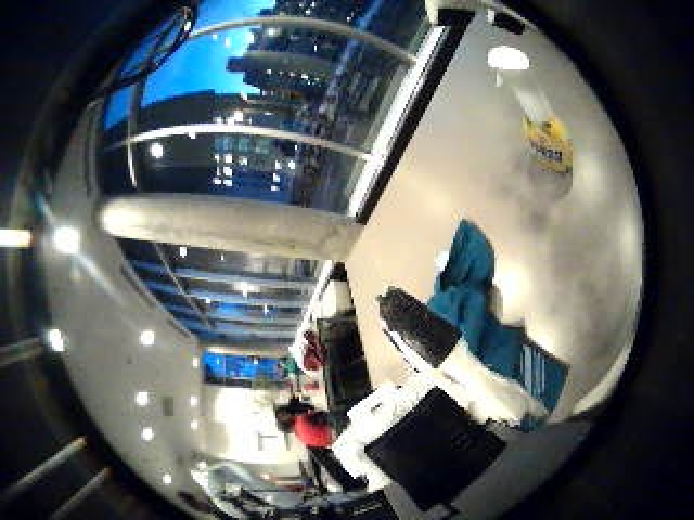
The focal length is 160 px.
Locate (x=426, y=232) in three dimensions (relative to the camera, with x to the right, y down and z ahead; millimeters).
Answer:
(246, -72, 471)

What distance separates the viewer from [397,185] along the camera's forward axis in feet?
2.02

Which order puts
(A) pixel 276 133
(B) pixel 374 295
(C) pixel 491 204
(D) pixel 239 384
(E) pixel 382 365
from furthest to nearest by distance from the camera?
(D) pixel 239 384, (A) pixel 276 133, (B) pixel 374 295, (E) pixel 382 365, (C) pixel 491 204

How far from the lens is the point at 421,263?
47.7cm

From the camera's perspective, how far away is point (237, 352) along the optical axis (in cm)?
442.1

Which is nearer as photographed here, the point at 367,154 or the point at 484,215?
the point at 484,215

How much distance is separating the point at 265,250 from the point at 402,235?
147.0 cm

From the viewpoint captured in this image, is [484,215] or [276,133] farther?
[276,133]

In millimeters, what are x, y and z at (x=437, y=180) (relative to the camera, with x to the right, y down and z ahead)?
(278, -231, 435)

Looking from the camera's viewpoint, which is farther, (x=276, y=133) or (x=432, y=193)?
(x=276, y=133)

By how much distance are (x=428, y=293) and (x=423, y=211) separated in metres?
0.26

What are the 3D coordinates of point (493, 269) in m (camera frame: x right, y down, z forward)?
(0.311, 0.028, 0.271)

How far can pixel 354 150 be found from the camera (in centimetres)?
167.4

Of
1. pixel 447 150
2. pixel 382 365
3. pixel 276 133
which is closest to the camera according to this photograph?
pixel 447 150

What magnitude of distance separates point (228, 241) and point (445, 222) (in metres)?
1.79

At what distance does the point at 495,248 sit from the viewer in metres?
0.27

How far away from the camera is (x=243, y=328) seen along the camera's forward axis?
4.49 metres

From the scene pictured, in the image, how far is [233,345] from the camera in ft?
14.73

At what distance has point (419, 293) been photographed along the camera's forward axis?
1.537ft

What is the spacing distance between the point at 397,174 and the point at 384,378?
32.35 inches

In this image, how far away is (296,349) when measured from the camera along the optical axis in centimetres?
157.8

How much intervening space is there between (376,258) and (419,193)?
333mm

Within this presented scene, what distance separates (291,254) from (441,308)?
5.378 ft
